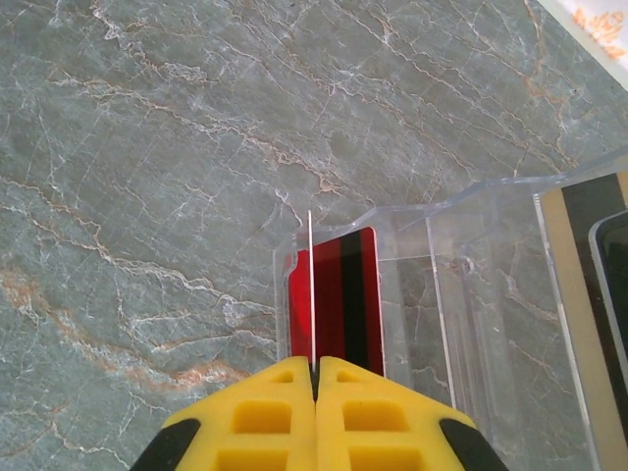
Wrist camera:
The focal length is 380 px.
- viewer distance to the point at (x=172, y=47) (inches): 7.3
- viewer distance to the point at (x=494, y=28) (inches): 8.7
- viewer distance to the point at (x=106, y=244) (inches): 6.1
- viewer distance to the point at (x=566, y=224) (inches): 4.1
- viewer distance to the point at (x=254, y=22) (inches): 7.7
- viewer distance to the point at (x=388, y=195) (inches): 7.1
